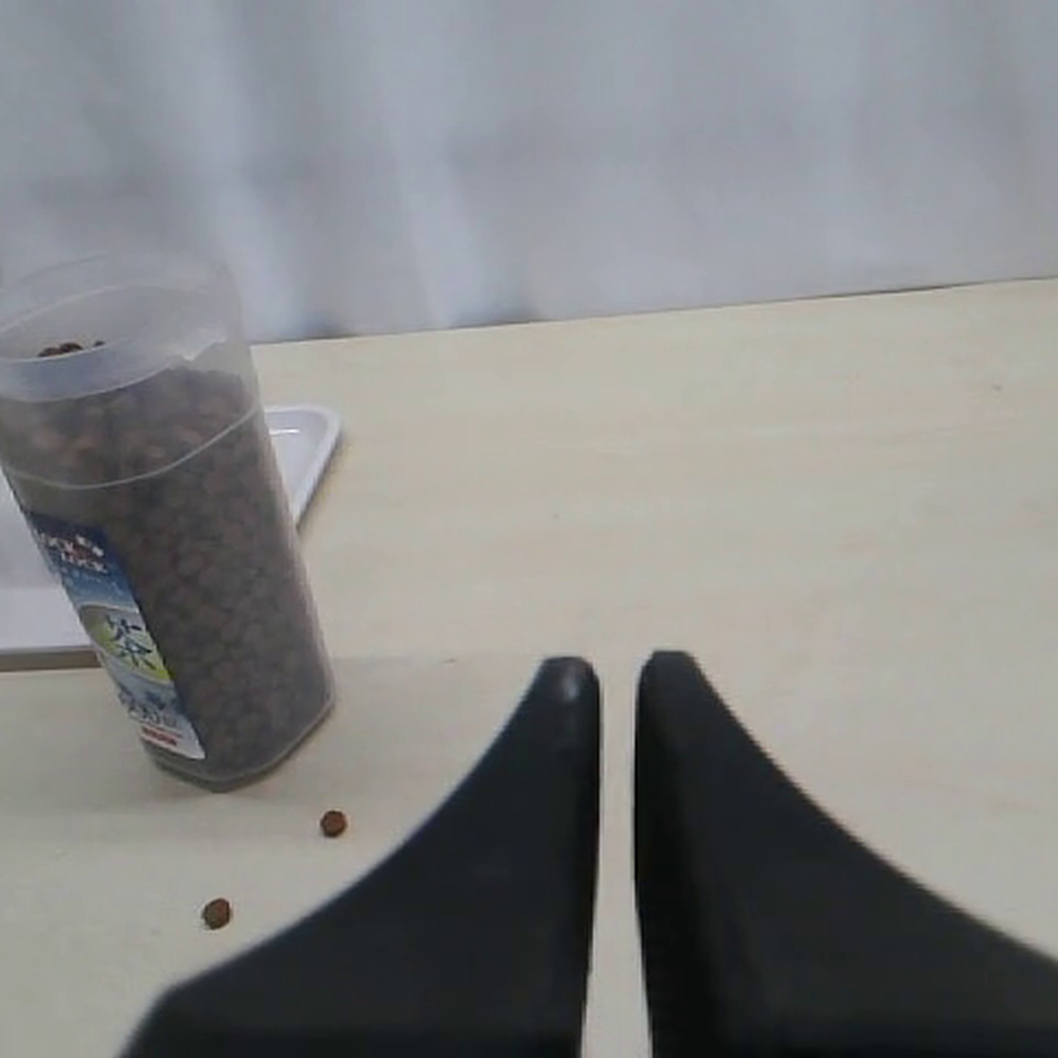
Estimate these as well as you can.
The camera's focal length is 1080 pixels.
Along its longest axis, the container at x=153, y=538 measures 7.1 in.
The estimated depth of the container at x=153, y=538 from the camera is 12.7 in.
